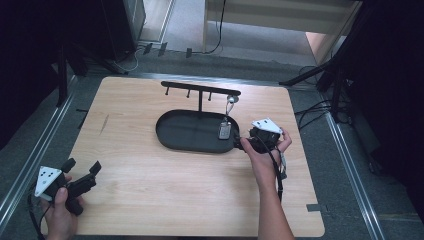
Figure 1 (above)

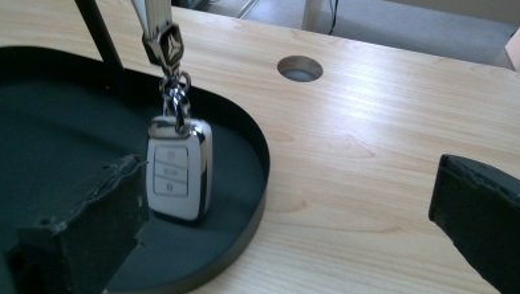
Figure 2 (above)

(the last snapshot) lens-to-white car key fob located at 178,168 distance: 162 mm
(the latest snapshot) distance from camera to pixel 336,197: 207 mm
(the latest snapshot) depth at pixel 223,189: 205 mm
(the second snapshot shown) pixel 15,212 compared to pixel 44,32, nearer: pixel 15,212
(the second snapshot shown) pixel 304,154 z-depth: 232 mm
